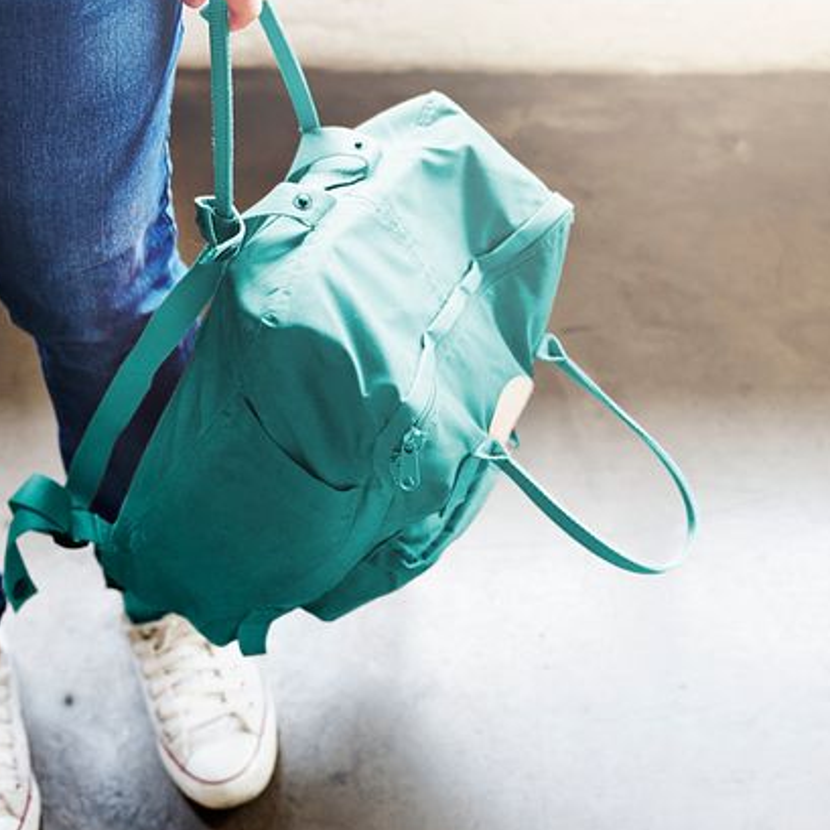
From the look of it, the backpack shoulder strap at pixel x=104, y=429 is 114 cm from the camera.
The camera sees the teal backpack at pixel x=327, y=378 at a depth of 109 cm.
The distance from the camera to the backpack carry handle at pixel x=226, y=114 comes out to 112 cm.
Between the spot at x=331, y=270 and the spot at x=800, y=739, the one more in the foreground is the spot at x=331, y=270.
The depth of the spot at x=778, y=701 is 151 cm.
